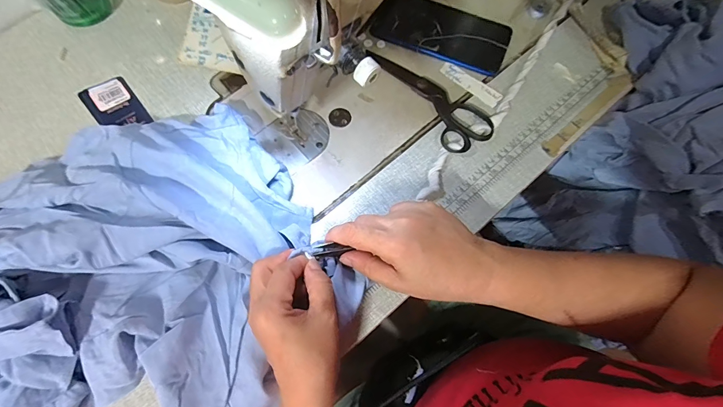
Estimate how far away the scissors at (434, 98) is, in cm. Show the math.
Edge pixels: (367, 54), (494, 126)
Physical size across the view: about 16.3 cm
Size in pixels = sqrt((494 - 367)^2 + (126 - 54)^2) = 146 px
Focal length: about 360 px
Depth = focal length * physical size / size in pixels = 360 * 16.3 / 146 = 40.2 cm
